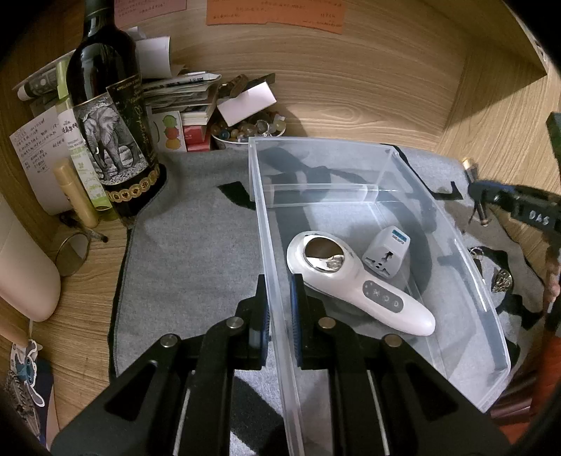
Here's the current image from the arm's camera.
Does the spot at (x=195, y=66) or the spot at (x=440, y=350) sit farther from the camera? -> spot at (x=195, y=66)
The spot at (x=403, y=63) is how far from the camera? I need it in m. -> 0.263
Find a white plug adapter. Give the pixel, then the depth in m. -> (x=386, y=253), 0.168 m
